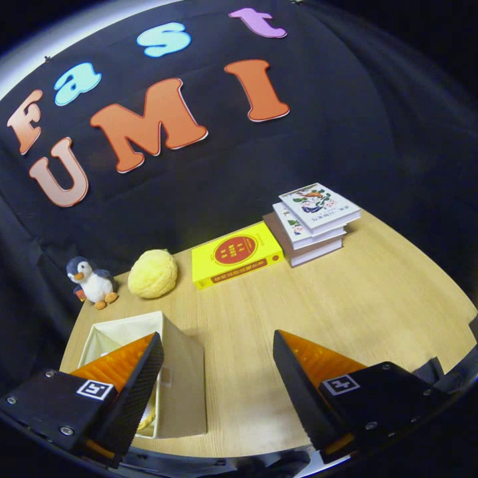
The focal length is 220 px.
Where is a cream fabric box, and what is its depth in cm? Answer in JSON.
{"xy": [181, 385], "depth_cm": 25.7}
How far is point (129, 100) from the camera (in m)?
0.522
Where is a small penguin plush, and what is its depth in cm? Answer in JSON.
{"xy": [91, 281], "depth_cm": 65.5}
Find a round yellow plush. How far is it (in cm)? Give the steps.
Pixel: (153, 273)
Endpoints: (128, 274), (178, 274)
Size in the image = 178 − 128 = 50 px
Physical size ≈ 14.6 cm
Depth = focal length × physical size ÷ size in the image = 220 × 14.6 ÷ 50 = 64.2 cm
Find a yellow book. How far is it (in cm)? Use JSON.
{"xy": [236, 254], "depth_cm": 59.5}
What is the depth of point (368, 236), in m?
0.498
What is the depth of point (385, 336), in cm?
27.3
